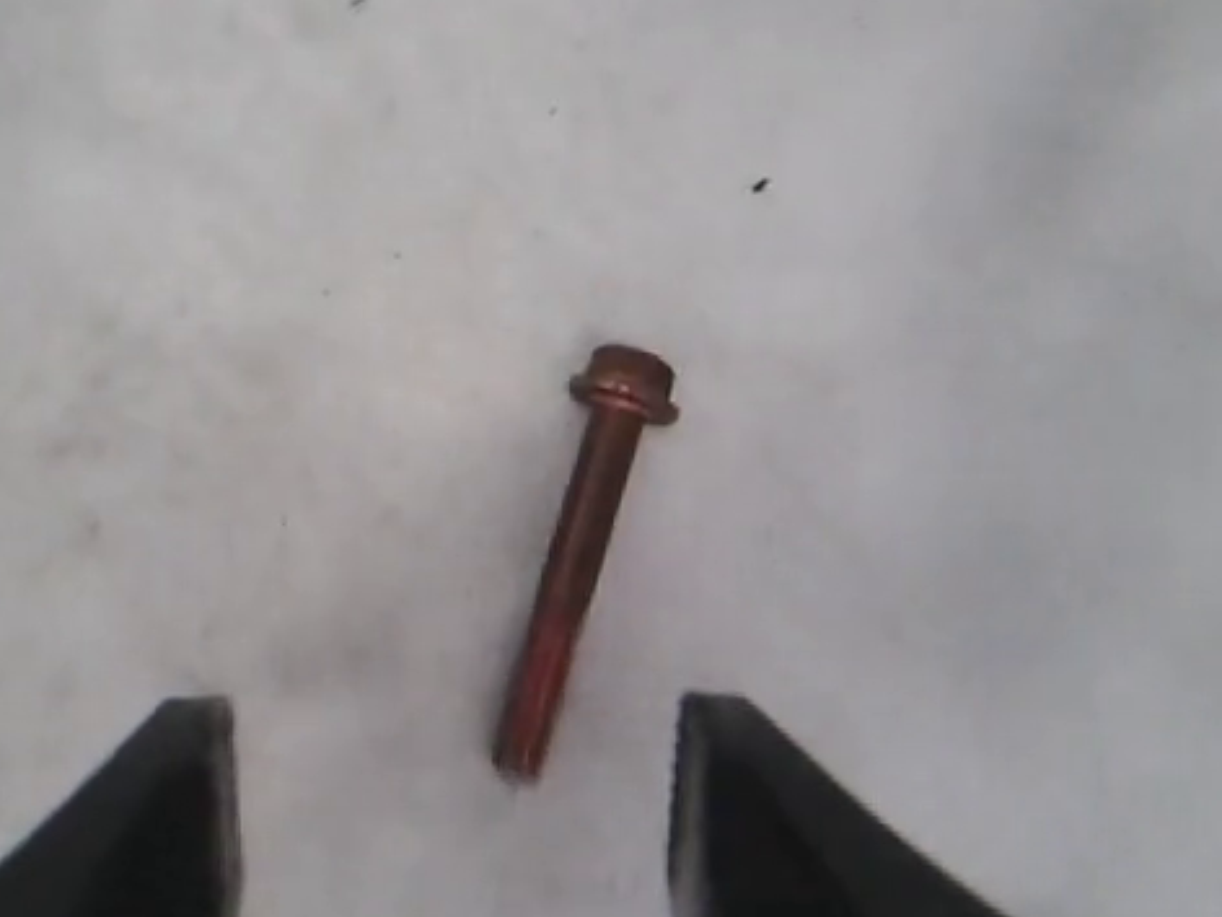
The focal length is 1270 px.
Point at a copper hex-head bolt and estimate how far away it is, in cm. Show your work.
Location: (627, 382)
Endpoints: (500, 721), (642, 351)
Span in pixels = √((642 − 500)² + (721 − 351)²) = 396 px
True span ≈ 6.8 cm
Depth = focal length × true span ÷ span in pixels = 1270 × 6.8 ÷ 396 = 21.8 cm
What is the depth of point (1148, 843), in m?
0.235
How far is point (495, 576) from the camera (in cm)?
22.0
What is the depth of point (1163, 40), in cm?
26.5
